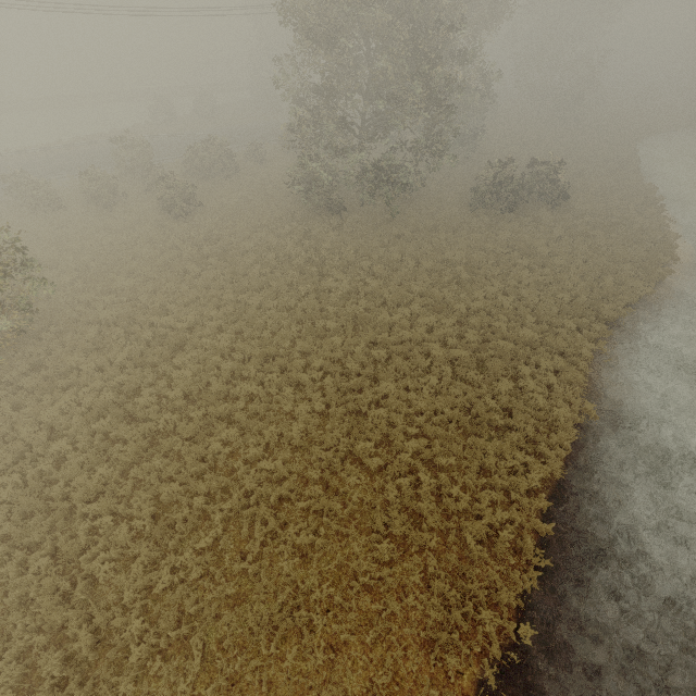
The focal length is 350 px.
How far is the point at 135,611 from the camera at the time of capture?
8672mm

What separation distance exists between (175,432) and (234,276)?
385 inches

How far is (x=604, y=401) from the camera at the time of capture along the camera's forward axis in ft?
45.1

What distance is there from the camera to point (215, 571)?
9.38 meters

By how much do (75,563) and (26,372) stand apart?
9092mm

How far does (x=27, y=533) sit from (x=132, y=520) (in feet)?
8.90

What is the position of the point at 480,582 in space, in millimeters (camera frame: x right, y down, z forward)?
(3557, 6308, 9367)

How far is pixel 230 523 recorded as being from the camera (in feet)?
34.2

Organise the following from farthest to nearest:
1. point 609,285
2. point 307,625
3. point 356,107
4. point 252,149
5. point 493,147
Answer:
point 493,147, point 252,149, point 356,107, point 609,285, point 307,625

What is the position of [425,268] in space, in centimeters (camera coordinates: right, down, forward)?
(449, -462, 2011)

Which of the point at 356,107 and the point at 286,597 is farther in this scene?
the point at 356,107

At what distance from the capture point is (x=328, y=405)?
13.5 meters

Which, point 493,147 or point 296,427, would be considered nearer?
point 296,427

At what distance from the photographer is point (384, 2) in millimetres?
18328

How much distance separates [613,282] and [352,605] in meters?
20.9

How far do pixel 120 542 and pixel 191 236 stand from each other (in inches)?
733

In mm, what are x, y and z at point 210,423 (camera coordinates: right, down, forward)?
(-5065, 2783, 12812)

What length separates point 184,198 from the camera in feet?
79.9

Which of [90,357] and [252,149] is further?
[252,149]

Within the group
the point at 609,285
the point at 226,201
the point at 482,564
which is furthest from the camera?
the point at 226,201

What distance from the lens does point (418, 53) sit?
18047 mm
